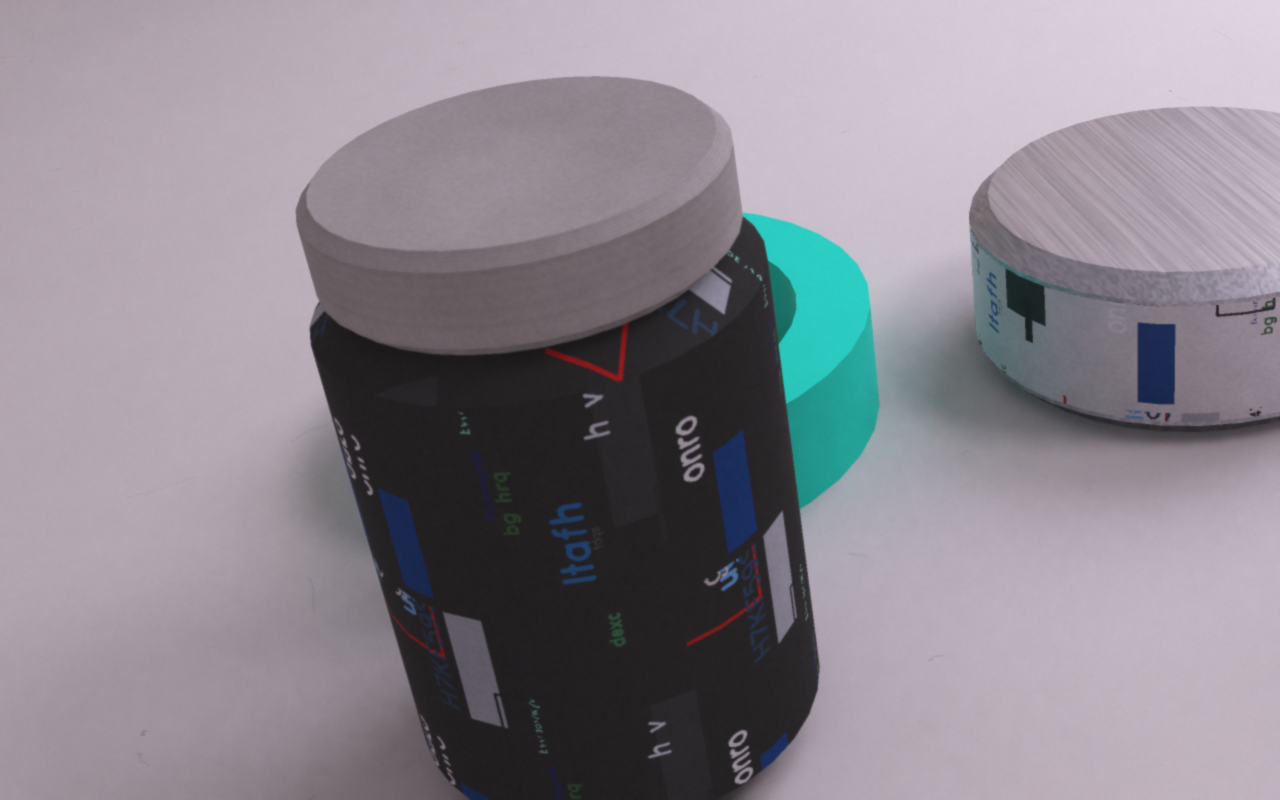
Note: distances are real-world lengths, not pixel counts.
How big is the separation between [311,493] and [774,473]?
14.5 centimetres

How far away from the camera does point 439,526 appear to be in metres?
0.229

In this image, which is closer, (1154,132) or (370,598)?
(370,598)

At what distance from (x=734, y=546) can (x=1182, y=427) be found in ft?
0.414

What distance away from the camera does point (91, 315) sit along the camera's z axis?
0.450 meters

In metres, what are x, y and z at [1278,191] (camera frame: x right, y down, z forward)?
(0.125, -0.041, 0.331)

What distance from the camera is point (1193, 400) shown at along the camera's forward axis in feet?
1.046

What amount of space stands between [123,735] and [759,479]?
5.21 inches

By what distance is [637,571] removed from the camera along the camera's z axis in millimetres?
230

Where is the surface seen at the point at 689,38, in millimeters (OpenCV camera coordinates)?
(16, -120, 564)

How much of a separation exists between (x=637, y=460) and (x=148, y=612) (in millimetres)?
147

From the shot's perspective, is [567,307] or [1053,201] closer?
[567,307]

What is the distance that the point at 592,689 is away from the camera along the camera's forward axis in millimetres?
239

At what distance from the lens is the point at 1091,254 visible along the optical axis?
0.321 metres

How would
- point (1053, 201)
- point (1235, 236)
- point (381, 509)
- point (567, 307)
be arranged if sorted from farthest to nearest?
point (1053, 201) > point (1235, 236) > point (381, 509) > point (567, 307)

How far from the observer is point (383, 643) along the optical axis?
12.18 inches

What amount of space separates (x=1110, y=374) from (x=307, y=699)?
161 millimetres

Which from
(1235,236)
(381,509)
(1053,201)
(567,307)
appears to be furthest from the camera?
(1053,201)

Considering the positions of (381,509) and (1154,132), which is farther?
(1154,132)

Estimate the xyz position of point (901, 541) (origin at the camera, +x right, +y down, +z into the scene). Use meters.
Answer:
(0.048, 0.026, 0.312)

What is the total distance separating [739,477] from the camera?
23.4 centimetres

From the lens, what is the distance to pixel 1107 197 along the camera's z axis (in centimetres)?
34.0

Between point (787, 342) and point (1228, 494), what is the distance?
3.41 inches
